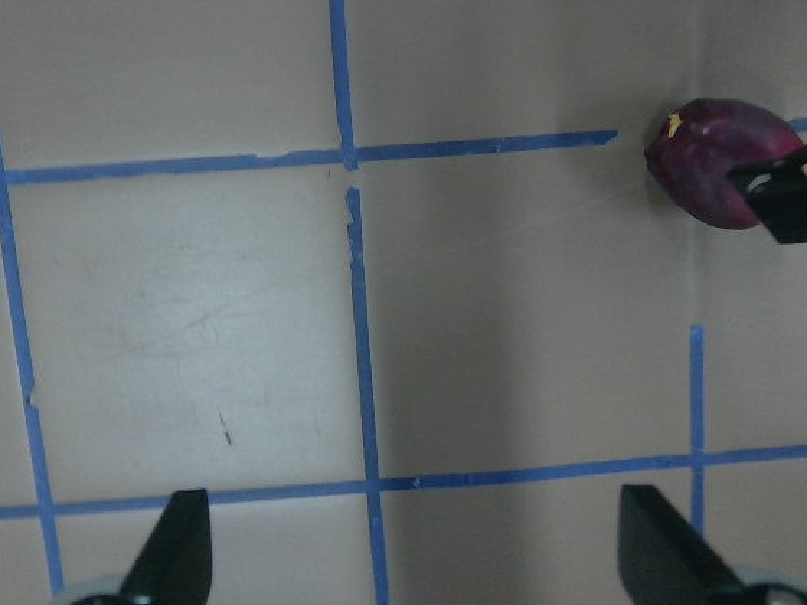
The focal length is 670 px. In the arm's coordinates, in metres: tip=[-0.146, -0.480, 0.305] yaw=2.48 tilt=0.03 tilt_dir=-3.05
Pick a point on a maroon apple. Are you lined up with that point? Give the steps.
Maroon apple: at (711, 136)
Spot straight below the gripper: (370, 302)
Gap right in the image ≈ 0.210 m
Gap up in the image ≈ 0.106 m
Image right, in the arm's axes = (cos(yaw), sin(yaw)) = (cos(2.48), sin(2.48)) = (-0.789, 0.614)
Image up, in the arm's axes = (-sin(yaw), cos(yaw)) = (-0.614, -0.789)
Move = gap right × image right + gap up × image up = 0.210 × (-0.789, 0.614) + 0.106 × (-0.614, -0.789) = (-0.231, 0.045) m
Target = tip + move = (-0.146, -0.480) + (-0.231, 0.045) = (-0.377, -0.435) m
Length of the move = √((-0.231)² + 0.045²) = 0.235 m
Lined up (within 0.02 m)? 0.235 ≥ 0.02, so no
